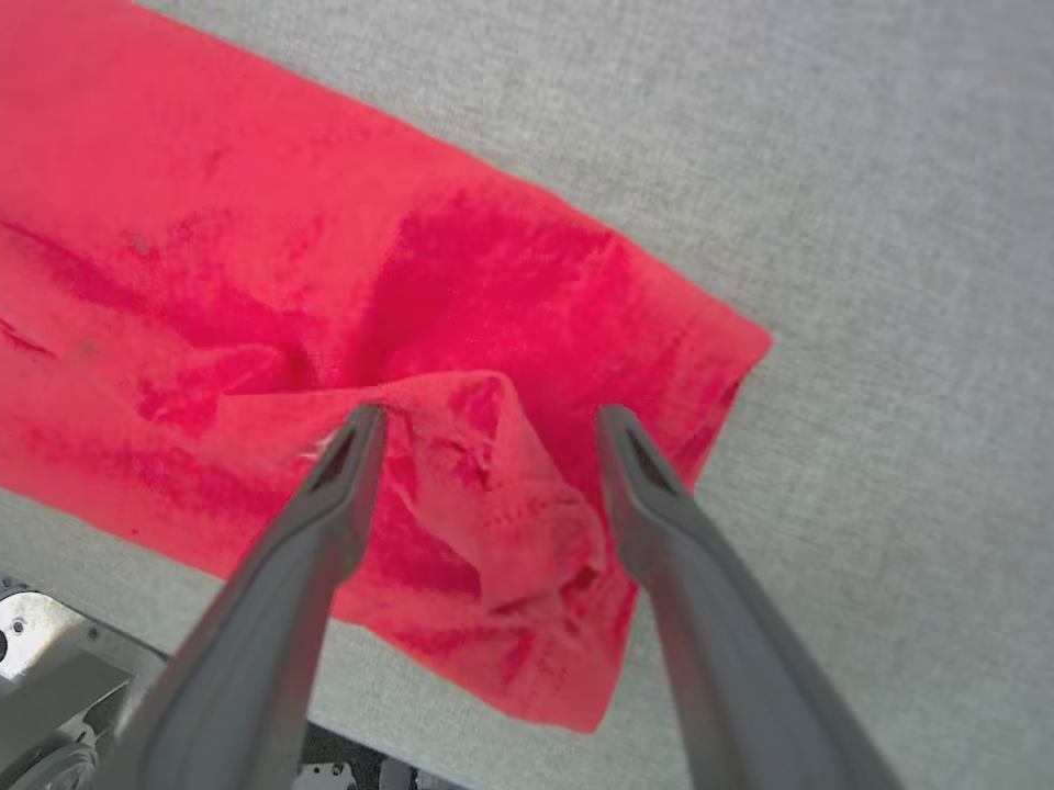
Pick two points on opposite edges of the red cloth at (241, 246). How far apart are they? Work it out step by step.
Physical size: about 14.0 cm
Edge pixels: (114, 532), (314, 84)
Size in pixels = sqrt((314 - 114)^2 + (532 - 84)^2) = 491 px
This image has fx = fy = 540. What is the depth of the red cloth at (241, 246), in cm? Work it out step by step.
Depth = focal length * physical size / size in pixels = 540 * 14.0 / 491 = 15.4 cm
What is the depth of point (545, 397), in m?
0.141
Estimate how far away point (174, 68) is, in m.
0.145
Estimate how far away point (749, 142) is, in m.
0.143
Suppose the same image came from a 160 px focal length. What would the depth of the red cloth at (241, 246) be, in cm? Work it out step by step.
Depth = focal length * physical size / size in pixels = 160 * 14.0 / 491 = 4.6 cm
